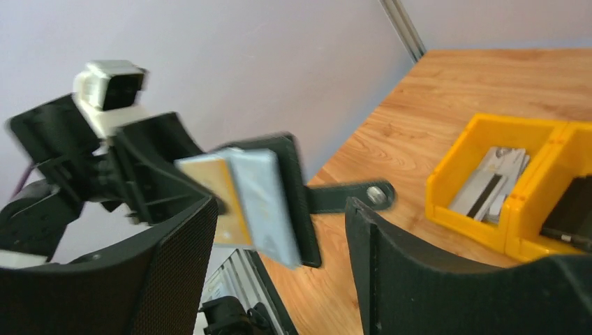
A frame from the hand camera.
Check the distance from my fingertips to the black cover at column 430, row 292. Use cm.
9.8 centimeters
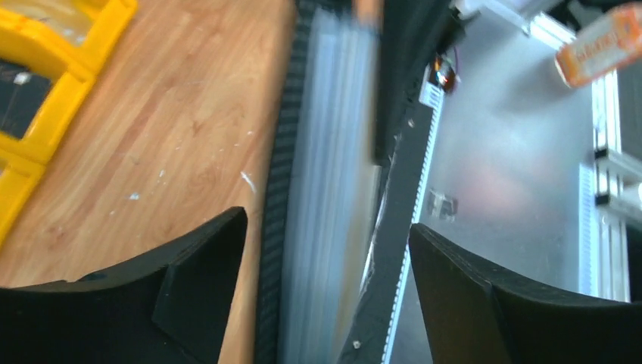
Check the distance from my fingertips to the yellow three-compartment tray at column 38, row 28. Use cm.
39.0 centimeters
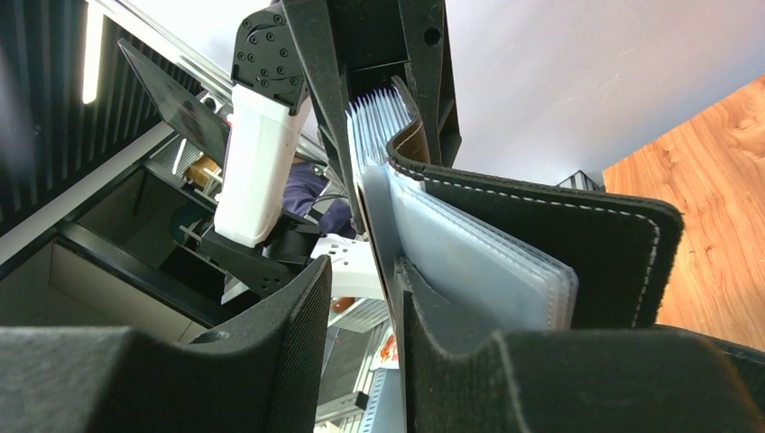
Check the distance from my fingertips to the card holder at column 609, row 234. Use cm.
8.8 centimeters
